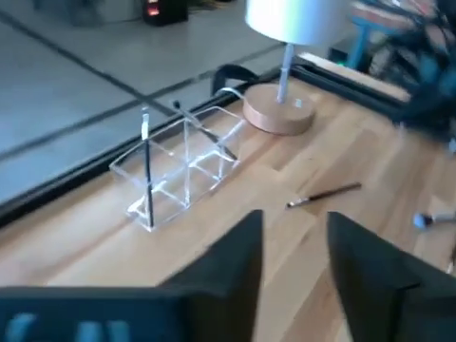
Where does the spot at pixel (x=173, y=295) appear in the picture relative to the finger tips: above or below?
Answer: below
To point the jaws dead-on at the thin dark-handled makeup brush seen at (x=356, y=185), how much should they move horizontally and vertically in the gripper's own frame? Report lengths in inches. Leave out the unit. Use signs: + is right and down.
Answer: [4.9, 5.2]
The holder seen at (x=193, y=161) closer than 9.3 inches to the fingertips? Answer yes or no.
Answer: no
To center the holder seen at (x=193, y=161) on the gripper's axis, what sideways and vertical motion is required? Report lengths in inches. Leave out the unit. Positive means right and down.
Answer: [-5.3, 3.5]
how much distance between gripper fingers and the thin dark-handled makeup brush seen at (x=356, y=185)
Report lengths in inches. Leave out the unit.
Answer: 16.0
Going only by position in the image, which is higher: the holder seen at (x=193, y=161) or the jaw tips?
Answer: the holder seen at (x=193, y=161)
